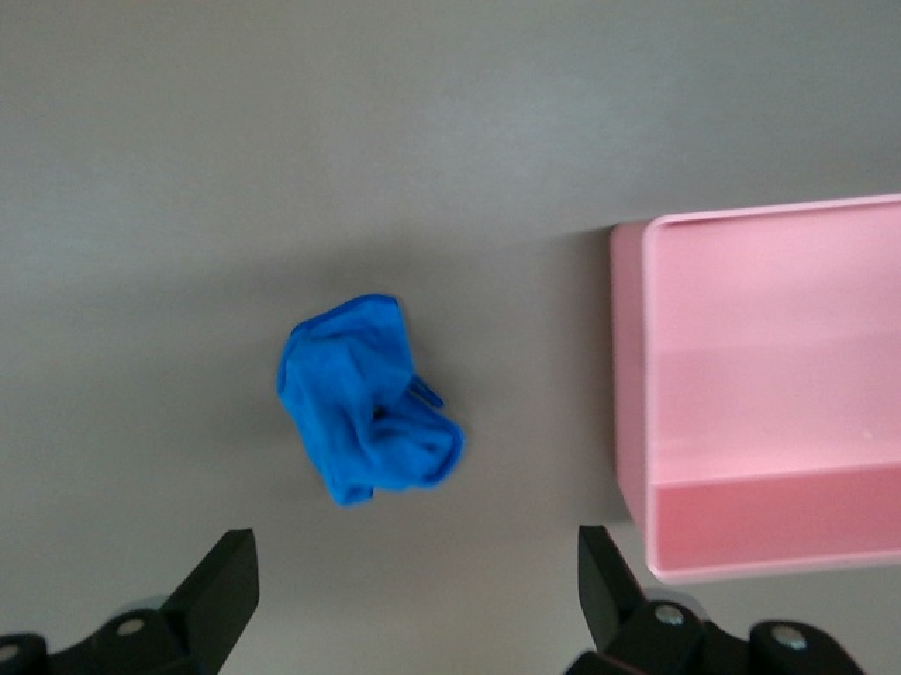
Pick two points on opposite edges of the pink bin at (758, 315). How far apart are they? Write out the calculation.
Physical size: about 25.5 cm
Edge pixels: (755, 209), (765, 572)
Size in the image = sqrt((765 - 755)^2 + (572 - 209)^2) = 363 px
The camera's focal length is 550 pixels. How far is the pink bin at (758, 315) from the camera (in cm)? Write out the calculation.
Distance = focal length * physical size / size in the image = 550 * 25.5 / 363 = 38.6 cm
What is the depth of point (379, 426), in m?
0.397
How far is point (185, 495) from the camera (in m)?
0.452
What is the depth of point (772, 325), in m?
0.419
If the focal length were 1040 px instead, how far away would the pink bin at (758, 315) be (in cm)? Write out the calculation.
Distance = focal length * physical size / size in the image = 1040 * 25.5 / 363 = 73.1 cm
